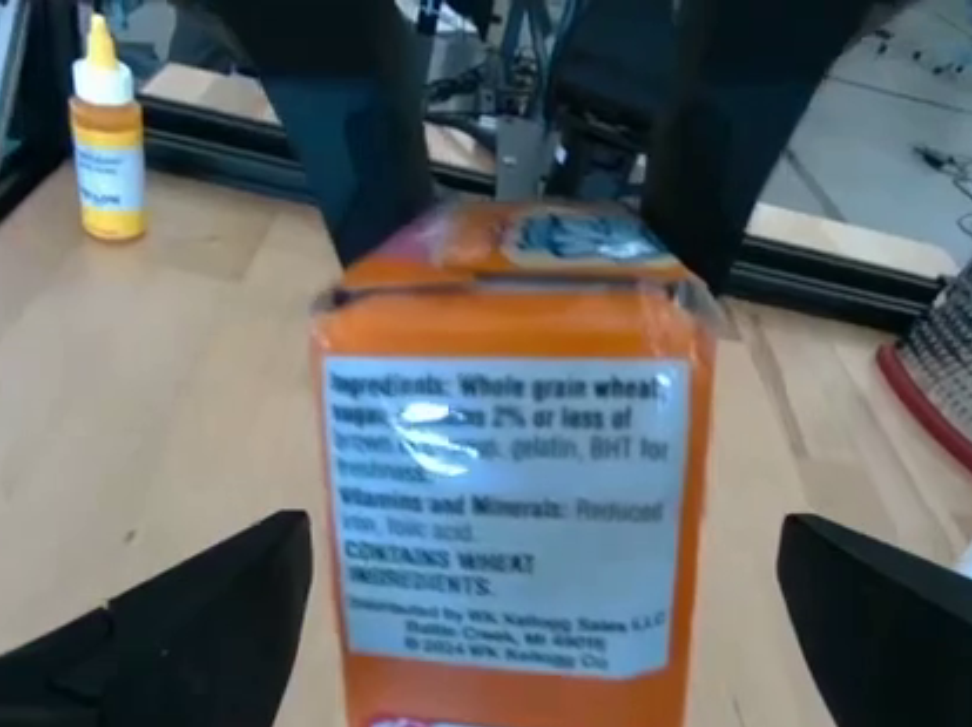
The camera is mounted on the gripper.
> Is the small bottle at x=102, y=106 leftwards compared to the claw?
Yep.
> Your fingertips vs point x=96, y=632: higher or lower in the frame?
Higher.
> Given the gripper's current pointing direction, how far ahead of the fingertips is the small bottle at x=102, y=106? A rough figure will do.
33 cm.
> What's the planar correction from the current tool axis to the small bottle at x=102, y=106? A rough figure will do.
21 cm to the left and 7 cm up.
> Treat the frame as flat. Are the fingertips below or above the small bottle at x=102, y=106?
Below.
